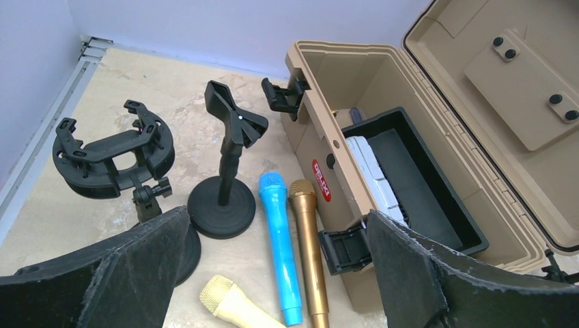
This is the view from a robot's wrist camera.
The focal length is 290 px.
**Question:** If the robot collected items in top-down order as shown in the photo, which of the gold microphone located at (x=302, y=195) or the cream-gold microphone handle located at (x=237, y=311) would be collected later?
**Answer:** the cream-gold microphone handle

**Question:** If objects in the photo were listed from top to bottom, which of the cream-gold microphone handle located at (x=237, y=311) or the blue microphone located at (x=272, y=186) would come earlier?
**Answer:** the blue microphone

